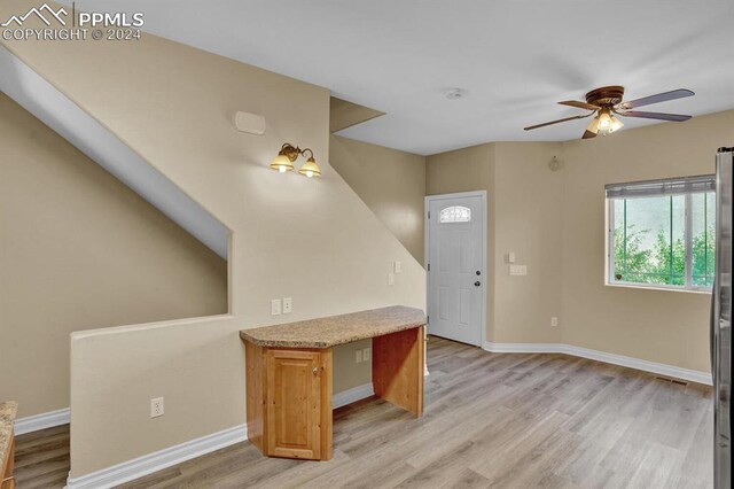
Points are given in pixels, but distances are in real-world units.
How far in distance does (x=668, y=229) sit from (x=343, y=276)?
3709 millimetres

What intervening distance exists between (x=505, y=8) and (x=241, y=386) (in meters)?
2.94

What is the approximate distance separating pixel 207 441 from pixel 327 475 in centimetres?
88

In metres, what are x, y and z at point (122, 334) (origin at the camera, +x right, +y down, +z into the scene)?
(-1.47, 0.54, 2.19)

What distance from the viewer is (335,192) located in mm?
3166

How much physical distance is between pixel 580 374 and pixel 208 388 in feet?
12.3

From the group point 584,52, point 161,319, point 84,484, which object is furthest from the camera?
point 161,319

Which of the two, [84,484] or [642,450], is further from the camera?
[642,450]

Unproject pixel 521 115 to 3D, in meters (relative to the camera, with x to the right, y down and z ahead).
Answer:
(1.60, -1.34, 3.79)

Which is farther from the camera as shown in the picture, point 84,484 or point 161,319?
point 161,319

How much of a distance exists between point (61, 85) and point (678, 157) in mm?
5321

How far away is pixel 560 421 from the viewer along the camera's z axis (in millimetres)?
2975

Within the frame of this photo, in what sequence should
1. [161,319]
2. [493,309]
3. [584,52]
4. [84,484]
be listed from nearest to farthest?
[84,484]
[584,52]
[161,319]
[493,309]

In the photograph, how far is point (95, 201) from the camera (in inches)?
115

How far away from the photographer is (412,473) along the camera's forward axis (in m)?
2.33

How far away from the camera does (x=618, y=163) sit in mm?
4285

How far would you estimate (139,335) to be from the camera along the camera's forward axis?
2248 mm

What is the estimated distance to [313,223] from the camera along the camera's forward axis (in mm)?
3037

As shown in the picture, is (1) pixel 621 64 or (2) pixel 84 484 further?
(1) pixel 621 64

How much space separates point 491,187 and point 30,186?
15.3 feet

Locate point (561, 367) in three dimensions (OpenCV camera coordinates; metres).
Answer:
(2.23, 1.42, 4.21)

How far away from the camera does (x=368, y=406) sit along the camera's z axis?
129 inches

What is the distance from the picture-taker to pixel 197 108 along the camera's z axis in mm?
2486
